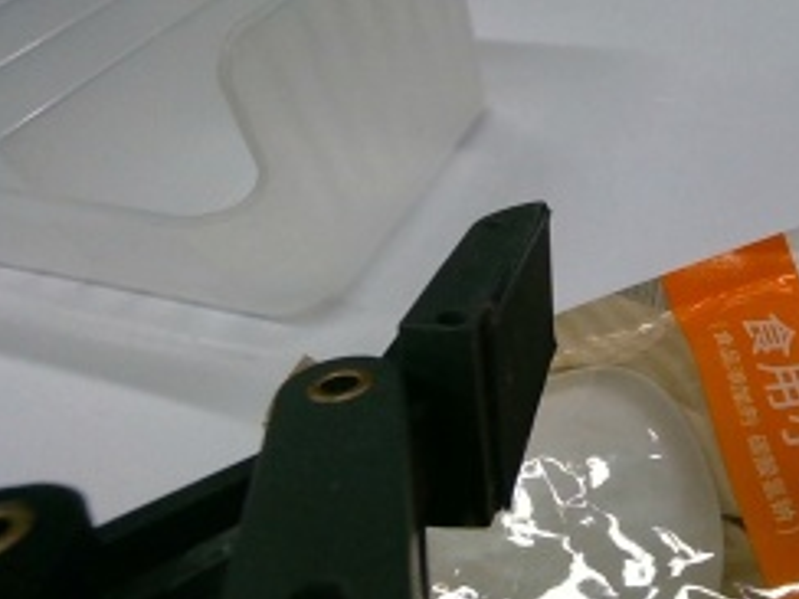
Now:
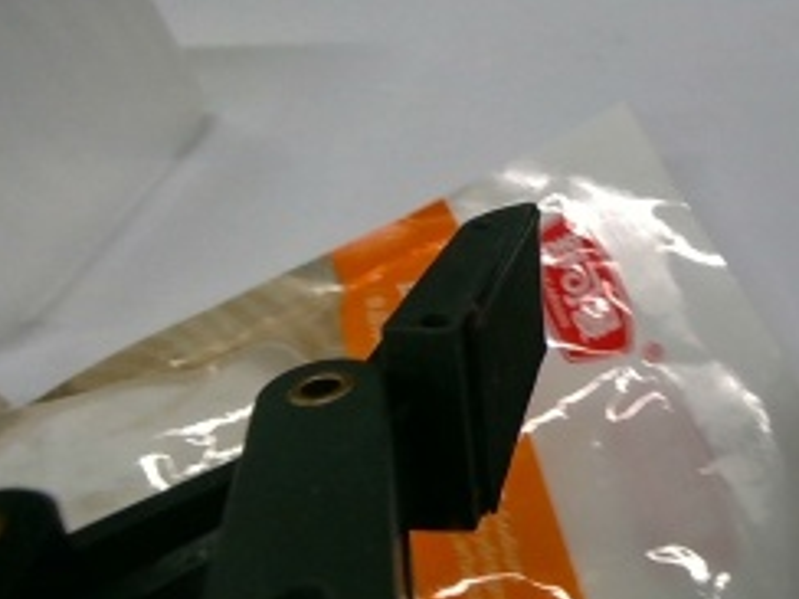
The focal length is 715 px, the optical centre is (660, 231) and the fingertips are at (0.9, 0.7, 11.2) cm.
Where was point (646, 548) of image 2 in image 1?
out of view
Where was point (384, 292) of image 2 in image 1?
[729, 328]
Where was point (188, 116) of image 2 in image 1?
[472, 108]
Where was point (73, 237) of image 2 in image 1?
[377, 220]
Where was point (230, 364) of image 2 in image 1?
[575, 385]
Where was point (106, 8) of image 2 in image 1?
out of view
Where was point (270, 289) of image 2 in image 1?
[600, 307]
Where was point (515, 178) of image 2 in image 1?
out of view
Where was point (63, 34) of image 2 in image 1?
[405, 21]
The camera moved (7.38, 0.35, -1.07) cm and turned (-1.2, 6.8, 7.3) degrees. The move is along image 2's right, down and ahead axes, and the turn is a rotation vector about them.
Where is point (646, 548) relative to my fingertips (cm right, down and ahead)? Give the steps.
Match in image 1: out of view, so can't triangulate
Depth: about 14.9 cm
Right of the camera = (x - centre x) * depth / focal length = (646 - 660) * 14.9 / 715 = -0.3 cm
Down from the camera = (y - centre y) * depth / focal length = (548 - 231) * 14.9 / 715 = 6.6 cm
Offset = (right, down, depth) - fingertips = (-0.3, 6.6, 14.9) - (0.9, 0.7, 11.2) = (-1.2, 5.9, 3.7) cm
Between the fingers? no
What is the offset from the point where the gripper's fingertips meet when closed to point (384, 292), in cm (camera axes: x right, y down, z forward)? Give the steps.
Match in image 1: (729, 328)
Lens distortion: small
With the camera's turn undone = (729, 328) rotated by (1.2, -6.8, -7.3) degrees = (655, 308)
Disparity in x = 655 - 384 = 271 px
Pixels from centre = 655 - 660 = -5 px
Depth = (focal length * move right - pixels from centre * move ahead) / disparity = (715 * 7.38 - (-5) * (-1.07)) / 271 = (5276.7 - 5.35) / 271 = 5271.35 / 271 = 19.5 cm
Right of the camera = (x - centre x) * depth / focal length = (384 - 660) * 19.5 / 715 = -7.5 cm
Down from the camera = (y - centre y) * depth / focal length = (292 - 231) * 19.5 / 715 = 1.7 cm
Offset = (right, down, depth) - fingertips = (-7.5, 1.7, 19.5) - (0.9, 0.7, 11.2) = (-8.4, 1.0, 8.3) cm
Between the fingers? no
